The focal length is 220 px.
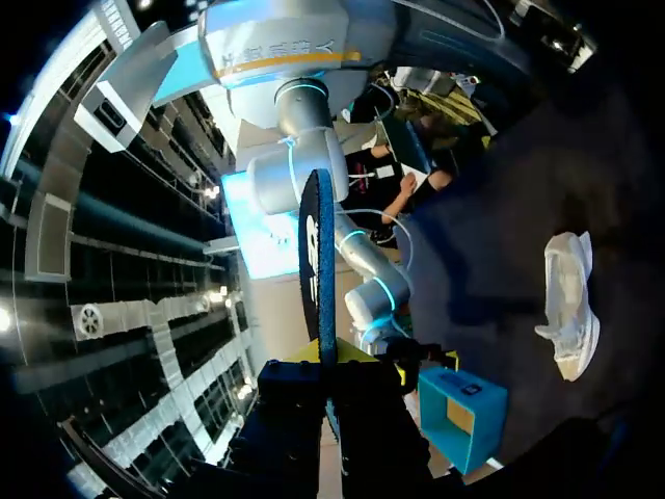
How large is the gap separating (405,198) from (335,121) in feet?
6.098

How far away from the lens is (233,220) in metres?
1.732

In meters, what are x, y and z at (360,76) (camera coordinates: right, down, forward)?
(0.068, -0.418, 0.388)

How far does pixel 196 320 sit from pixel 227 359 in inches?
56.73

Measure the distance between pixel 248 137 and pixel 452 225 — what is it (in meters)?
2.583

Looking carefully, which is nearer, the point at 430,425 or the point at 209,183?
the point at 430,425

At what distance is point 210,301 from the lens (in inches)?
218.71

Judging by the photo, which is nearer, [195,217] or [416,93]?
[416,93]

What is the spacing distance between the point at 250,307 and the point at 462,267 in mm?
6674

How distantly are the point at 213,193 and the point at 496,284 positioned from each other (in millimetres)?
7436

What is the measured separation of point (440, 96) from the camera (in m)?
1.305

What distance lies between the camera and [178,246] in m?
4.623

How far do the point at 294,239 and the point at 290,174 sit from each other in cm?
164.9

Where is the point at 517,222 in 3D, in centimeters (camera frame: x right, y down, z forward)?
(42.6, -7.2, 36.2)

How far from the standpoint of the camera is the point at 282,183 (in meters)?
0.345

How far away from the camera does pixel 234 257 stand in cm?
638.0

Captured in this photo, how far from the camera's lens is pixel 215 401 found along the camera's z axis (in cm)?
439.4

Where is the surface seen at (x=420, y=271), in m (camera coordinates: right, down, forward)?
(0.393, 0.076, 0.908)

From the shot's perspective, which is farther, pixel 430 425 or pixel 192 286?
pixel 192 286

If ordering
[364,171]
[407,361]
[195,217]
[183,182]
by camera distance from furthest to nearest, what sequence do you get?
[195,217] → [183,182] → [364,171] → [407,361]

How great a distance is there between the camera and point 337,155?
361 mm

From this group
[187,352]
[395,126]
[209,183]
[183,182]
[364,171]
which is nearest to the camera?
[395,126]

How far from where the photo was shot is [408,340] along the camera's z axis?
0.382 metres
